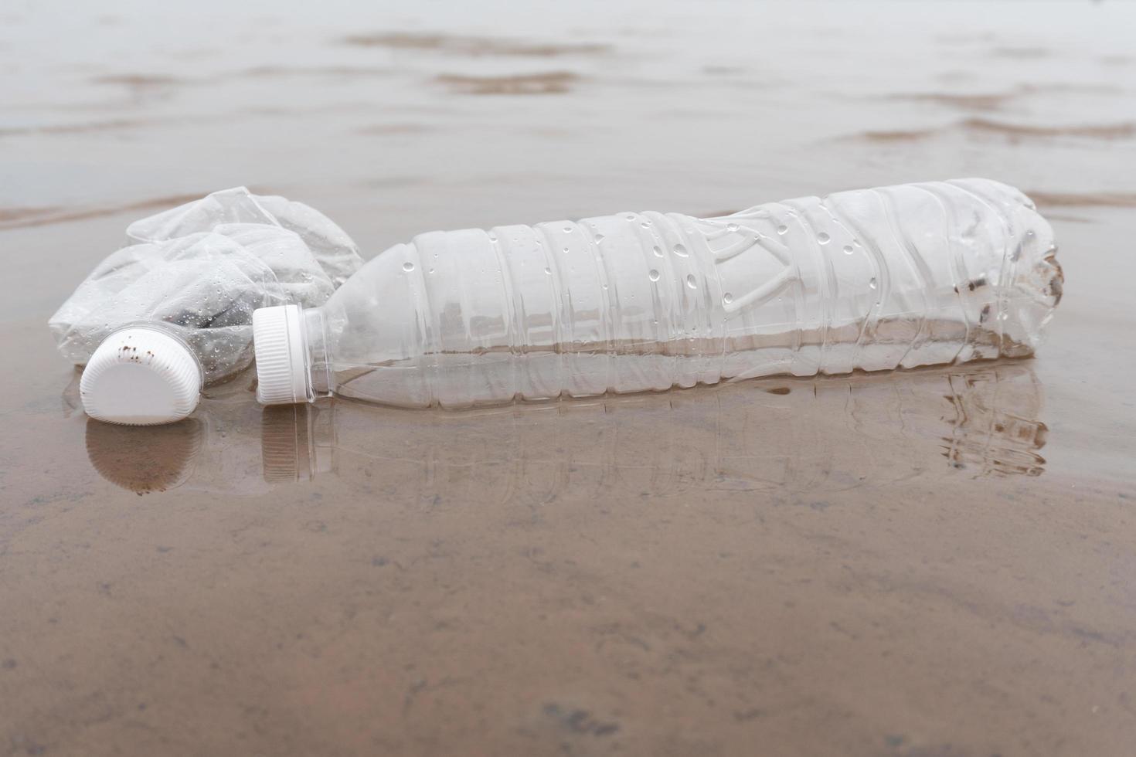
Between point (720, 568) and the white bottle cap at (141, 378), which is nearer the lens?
point (720, 568)

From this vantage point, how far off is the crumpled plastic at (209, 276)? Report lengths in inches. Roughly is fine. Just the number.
15

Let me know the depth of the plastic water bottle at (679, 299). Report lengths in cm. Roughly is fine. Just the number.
38

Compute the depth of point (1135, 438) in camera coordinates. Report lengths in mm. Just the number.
338

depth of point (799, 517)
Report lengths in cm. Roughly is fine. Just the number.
30

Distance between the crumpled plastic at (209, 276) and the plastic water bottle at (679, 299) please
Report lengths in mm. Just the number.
131

